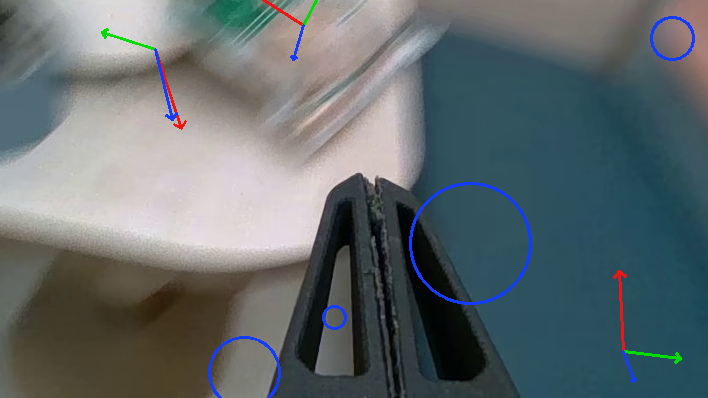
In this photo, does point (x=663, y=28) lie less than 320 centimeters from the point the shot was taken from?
yes
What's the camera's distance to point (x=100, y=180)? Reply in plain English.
The distance between the lens and point (x=100, y=180) is 34.3 centimeters.
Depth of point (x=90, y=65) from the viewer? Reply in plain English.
The camera is separated from point (x=90, y=65) by 40.8 centimeters.
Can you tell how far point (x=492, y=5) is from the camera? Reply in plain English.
The image puts point (x=492, y=5) at a depth of 146.5 centimeters.
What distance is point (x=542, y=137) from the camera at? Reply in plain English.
In camera coordinates, point (x=542, y=137) has a depth of 107.4 centimeters.
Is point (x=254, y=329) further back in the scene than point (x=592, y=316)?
yes
